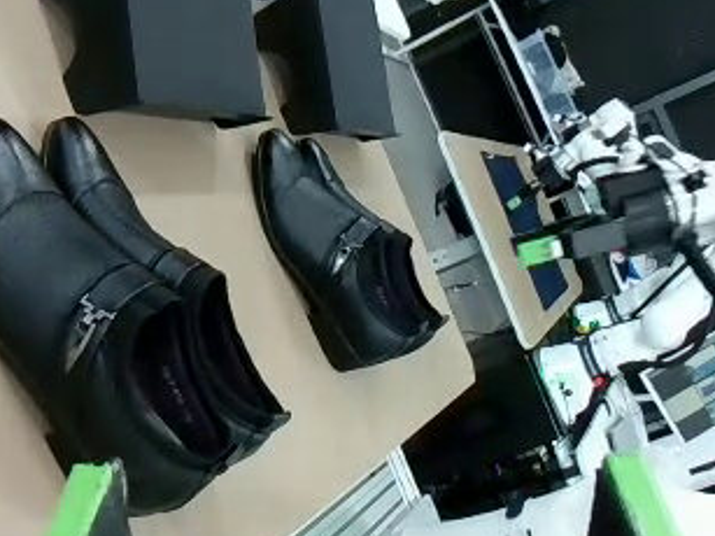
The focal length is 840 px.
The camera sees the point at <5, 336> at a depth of 471mm.
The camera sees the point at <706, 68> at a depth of 4244mm.
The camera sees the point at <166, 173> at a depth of 730mm.
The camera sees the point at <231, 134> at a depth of 862mm.
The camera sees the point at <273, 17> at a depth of 1010mm.
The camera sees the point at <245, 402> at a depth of 542mm.
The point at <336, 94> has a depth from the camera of 989mm.
